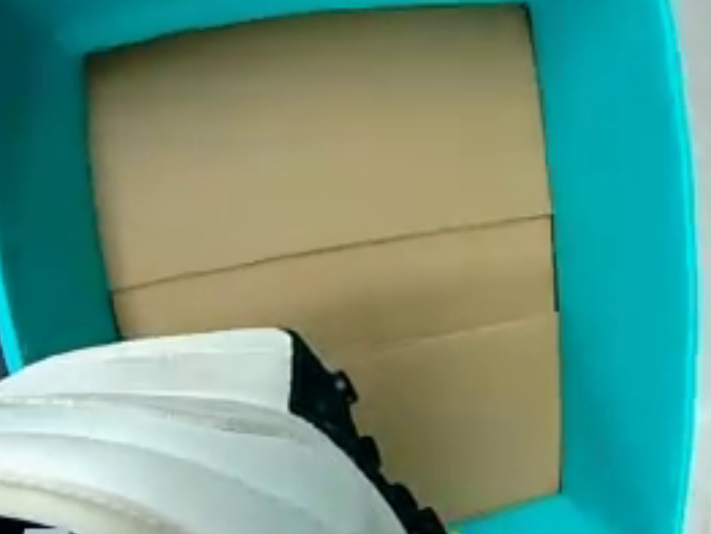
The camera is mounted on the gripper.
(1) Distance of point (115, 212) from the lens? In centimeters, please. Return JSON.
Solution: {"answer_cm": 31.3}
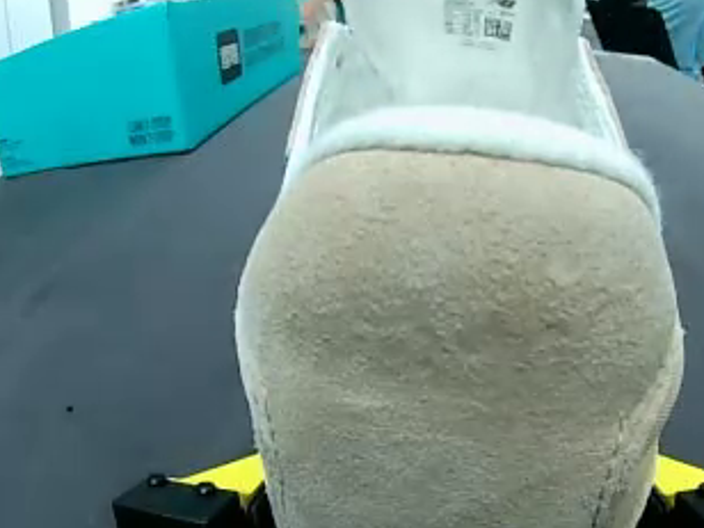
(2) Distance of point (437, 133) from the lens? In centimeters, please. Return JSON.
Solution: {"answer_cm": 5.0}
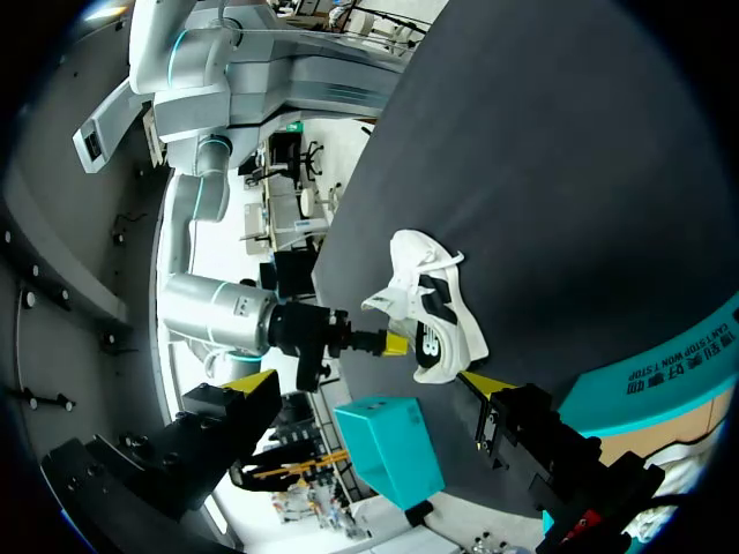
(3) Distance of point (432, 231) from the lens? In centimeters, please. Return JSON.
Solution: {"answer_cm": 44.1}
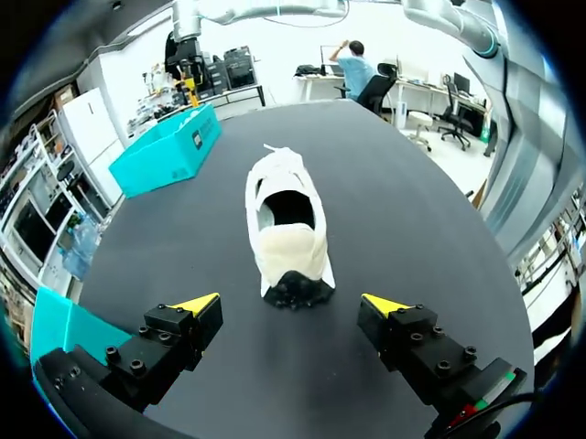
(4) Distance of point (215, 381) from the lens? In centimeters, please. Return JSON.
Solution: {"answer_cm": 16.0}
